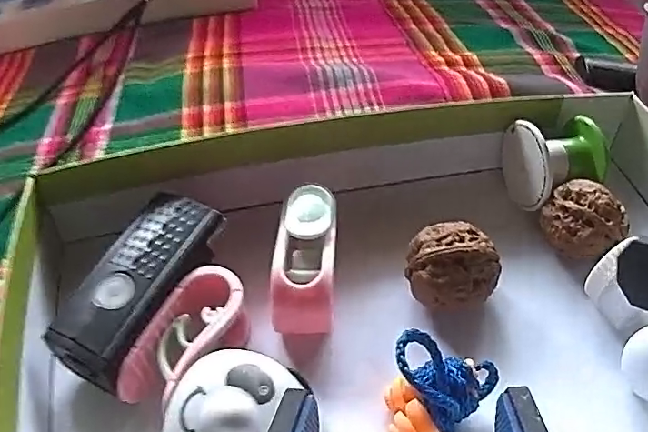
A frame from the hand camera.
(1) To move the black remote at (99,323) onto the spot where the walnut at (453,261) is, which way and how far in camera left/right, up/down and forward/back? Answer in cm. Count right and down and forward as positive.
Solution: 9.9, -1.7, 2.8
(2) Can you confirm whether the walnut at (453,261) is narrower than 1 centimetre?
Solution: No.
